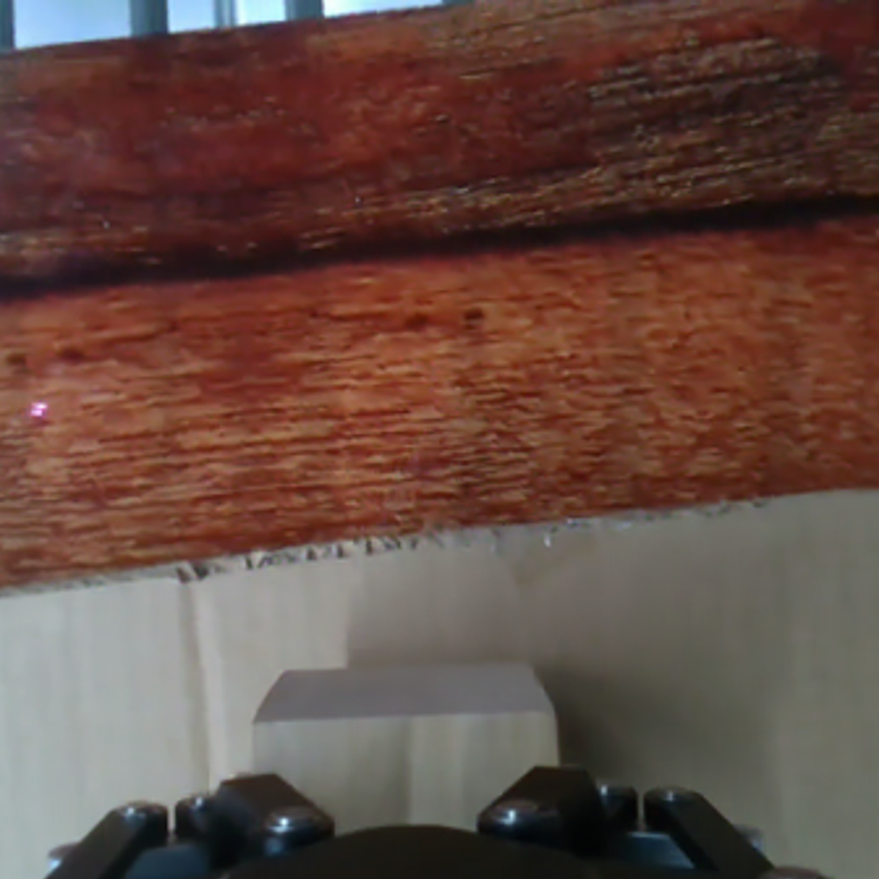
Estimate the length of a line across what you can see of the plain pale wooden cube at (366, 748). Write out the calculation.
Real span ≈ 5.3 cm
Opposite edges: (254, 752), (555, 742)
Span in pixels = √((555 - 254)² + (752 - 742)²) = 301 px
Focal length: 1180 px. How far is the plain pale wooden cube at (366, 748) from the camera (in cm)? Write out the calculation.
Distance = focal length · real span / span in pixels = 1180 · 5.3 / 301 = 20.8 cm
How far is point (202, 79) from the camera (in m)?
0.302
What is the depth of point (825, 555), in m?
0.297
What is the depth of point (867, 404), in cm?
29.9
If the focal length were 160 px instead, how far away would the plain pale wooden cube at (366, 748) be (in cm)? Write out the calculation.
Distance = focal length · real span / span in pixels = 160 · 5.3 / 301 = 2.8 cm
